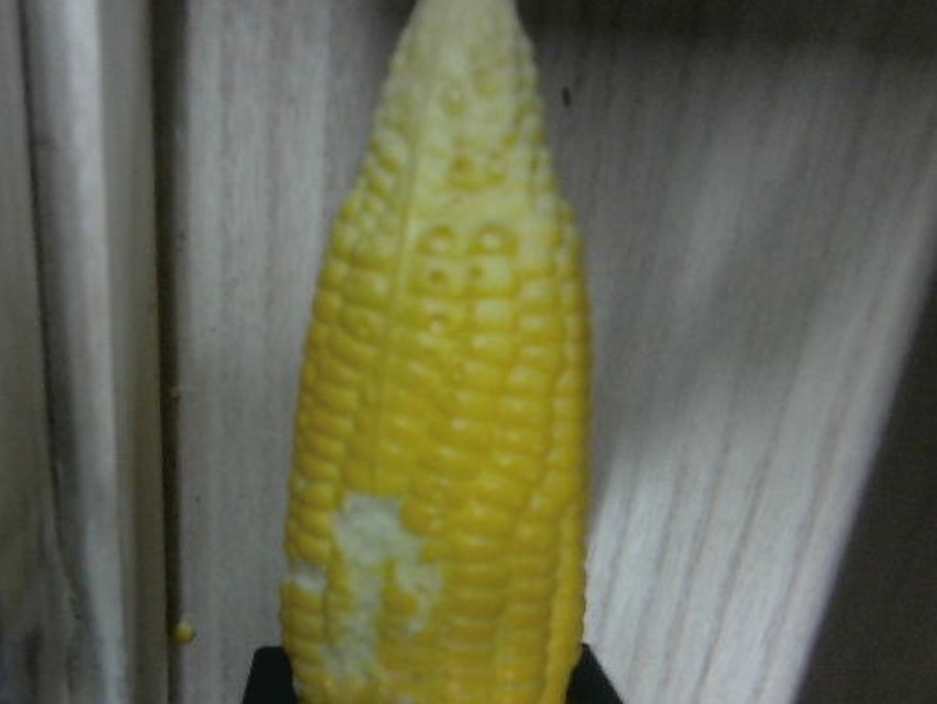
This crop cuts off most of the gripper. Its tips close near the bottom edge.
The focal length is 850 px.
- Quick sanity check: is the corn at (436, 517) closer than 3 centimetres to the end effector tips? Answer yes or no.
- No
